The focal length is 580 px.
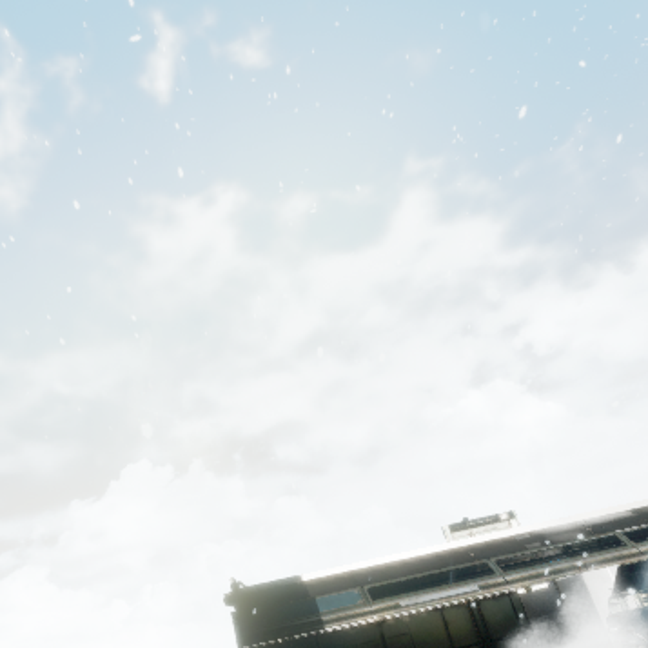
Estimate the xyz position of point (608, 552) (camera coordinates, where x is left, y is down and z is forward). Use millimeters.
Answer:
(-7366, 6325, 16264)

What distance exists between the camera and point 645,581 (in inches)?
919

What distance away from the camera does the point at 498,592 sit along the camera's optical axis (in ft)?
48.8

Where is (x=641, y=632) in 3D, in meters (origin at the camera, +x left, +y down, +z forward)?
(-11.44, 11.70, 22.34)

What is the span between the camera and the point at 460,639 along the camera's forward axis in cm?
1419

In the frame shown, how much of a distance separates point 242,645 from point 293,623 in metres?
1.47

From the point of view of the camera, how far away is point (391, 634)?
14104mm

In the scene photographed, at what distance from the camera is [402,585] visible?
19.8 m

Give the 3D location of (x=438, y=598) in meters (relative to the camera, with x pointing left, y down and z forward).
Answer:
(-2.86, 7.35, 15.06)

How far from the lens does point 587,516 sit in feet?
63.2

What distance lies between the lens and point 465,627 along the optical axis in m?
14.4

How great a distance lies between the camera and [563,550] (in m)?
21.0

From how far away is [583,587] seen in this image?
48.6 feet
